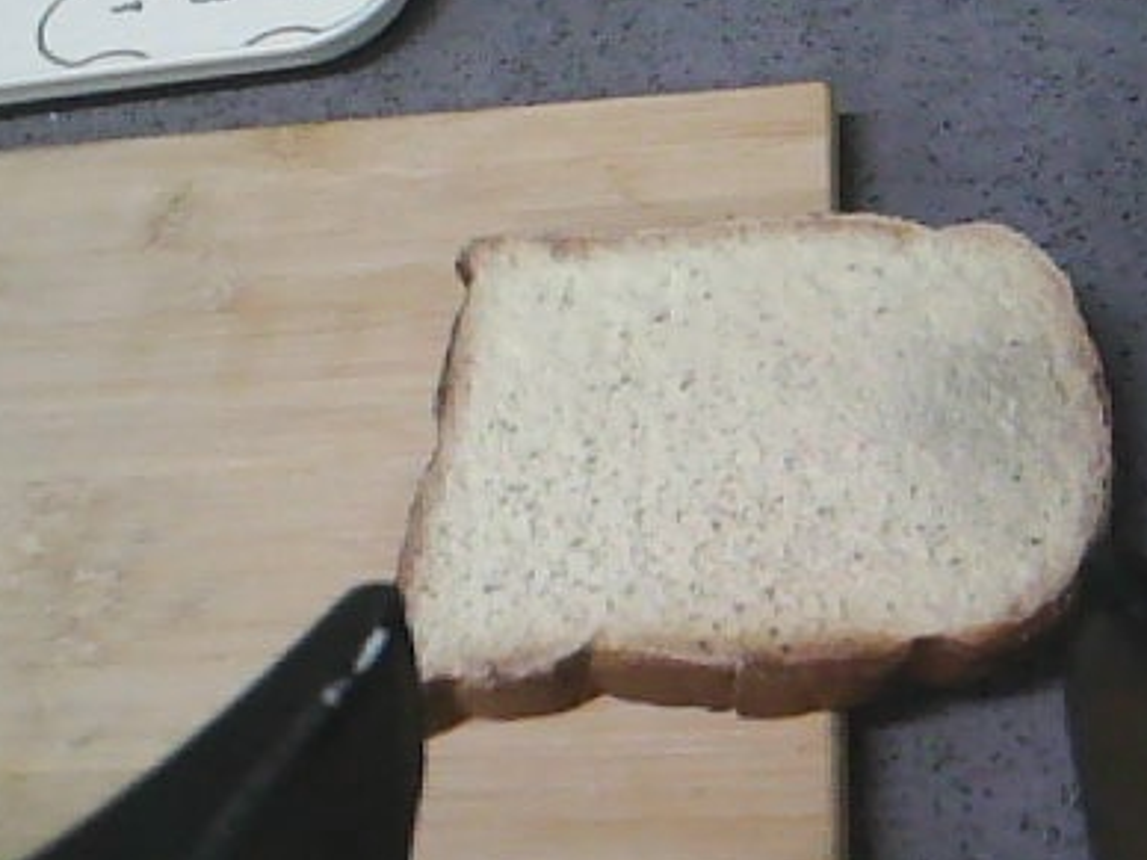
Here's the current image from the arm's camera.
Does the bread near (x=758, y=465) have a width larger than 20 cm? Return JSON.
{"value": false}
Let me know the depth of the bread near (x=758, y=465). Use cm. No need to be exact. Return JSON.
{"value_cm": 29}
